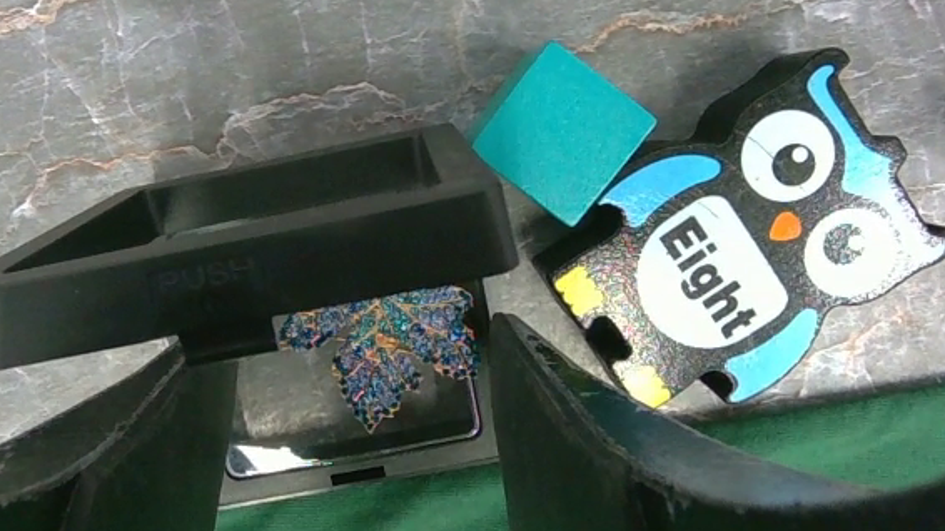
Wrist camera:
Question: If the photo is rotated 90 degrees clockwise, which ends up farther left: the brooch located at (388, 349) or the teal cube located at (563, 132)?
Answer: the brooch

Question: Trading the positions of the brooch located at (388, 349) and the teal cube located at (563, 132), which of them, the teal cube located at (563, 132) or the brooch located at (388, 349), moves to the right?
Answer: the brooch

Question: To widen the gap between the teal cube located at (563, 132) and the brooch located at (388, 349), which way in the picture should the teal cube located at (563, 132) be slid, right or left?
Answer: right

